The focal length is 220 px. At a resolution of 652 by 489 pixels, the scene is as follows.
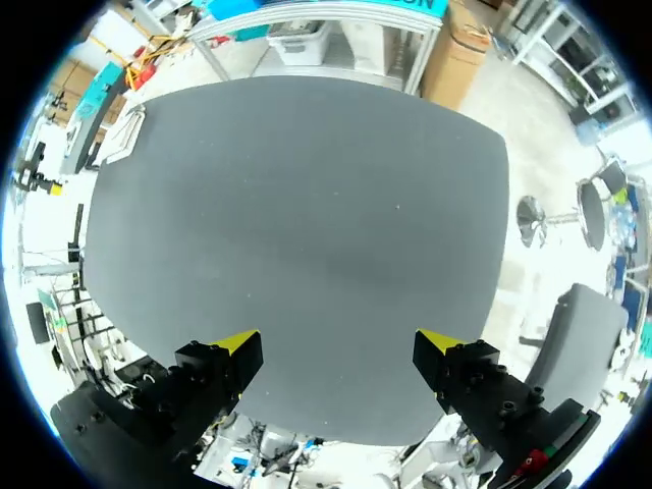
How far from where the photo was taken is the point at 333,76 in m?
0.949

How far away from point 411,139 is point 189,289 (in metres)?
0.473

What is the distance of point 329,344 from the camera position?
0.316 meters

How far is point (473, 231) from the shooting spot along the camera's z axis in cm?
30.5

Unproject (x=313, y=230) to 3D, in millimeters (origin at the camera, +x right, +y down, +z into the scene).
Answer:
(-36, -33, 317)

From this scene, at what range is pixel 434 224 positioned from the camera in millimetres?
309

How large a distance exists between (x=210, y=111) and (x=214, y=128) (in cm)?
6.1

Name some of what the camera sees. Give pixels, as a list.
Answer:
- bag [124, 130]

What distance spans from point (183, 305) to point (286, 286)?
0.223 m

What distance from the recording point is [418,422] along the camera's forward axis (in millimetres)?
308

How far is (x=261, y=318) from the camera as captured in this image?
0.320 meters

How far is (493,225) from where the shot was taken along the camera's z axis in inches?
11.93

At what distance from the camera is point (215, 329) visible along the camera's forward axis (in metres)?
0.325

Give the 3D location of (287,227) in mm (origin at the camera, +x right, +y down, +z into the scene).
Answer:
(-75, -39, 319)

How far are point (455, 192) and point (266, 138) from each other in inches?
13.11
